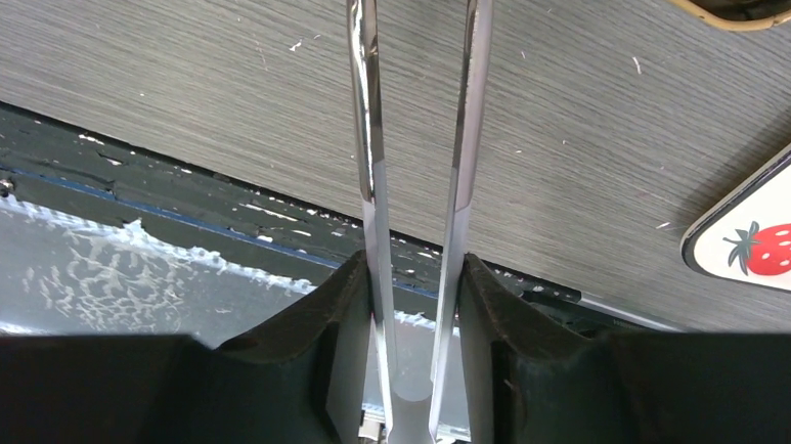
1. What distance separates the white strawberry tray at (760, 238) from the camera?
26.5 cm.
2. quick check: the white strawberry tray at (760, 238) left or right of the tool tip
Right.
